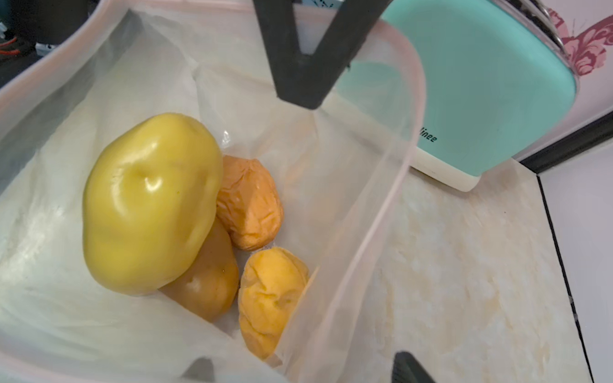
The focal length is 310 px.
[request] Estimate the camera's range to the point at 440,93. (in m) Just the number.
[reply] 0.351
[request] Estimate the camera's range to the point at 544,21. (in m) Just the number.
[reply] 0.351
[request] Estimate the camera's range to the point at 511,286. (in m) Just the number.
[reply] 0.440
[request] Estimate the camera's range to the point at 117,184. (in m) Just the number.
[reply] 0.153
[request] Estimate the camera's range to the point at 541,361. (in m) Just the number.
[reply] 0.401
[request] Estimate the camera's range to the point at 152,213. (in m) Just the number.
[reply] 0.154
